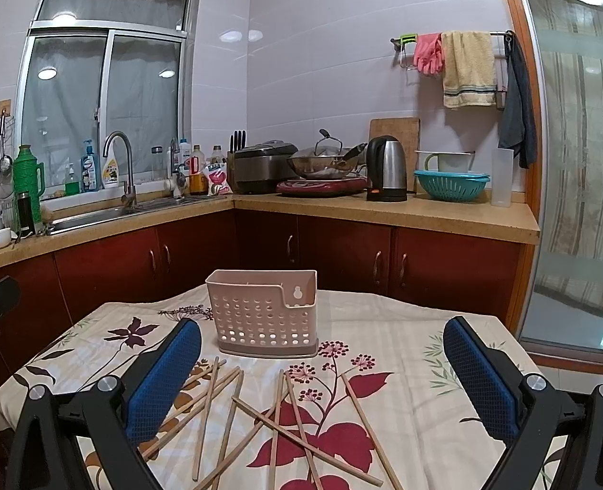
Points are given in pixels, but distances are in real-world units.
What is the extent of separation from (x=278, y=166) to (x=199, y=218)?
44.2 cm

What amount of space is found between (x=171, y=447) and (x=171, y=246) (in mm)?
853

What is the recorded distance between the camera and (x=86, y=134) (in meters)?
1.233

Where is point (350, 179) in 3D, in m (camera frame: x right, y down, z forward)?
(0.200, -0.272, 1.187)

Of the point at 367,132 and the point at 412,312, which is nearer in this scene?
the point at 412,312

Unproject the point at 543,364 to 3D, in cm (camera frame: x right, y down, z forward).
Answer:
(130.0, 67.6, 109.6)

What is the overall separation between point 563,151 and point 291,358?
1501 millimetres

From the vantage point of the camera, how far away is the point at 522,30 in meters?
0.713

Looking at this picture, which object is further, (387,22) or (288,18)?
(288,18)

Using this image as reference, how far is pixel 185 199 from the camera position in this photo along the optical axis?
1.368m

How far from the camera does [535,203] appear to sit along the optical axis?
2.989ft

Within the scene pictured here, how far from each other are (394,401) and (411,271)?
1.626ft

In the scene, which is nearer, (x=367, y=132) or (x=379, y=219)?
(x=379, y=219)

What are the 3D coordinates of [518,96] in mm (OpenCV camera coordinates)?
(823, -569, 788)

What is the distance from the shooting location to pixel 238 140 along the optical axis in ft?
4.996

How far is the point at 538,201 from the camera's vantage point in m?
0.900

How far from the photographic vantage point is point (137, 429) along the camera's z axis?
0.212 feet

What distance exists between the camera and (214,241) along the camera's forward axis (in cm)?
120.5

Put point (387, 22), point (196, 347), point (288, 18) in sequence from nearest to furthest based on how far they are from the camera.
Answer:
point (196, 347) < point (387, 22) < point (288, 18)

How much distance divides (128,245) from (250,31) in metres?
1.742

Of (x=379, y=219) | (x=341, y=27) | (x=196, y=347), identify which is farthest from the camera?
(x=341, y=27)

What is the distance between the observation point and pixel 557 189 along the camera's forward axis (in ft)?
3.308

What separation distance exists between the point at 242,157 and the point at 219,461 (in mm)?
1260
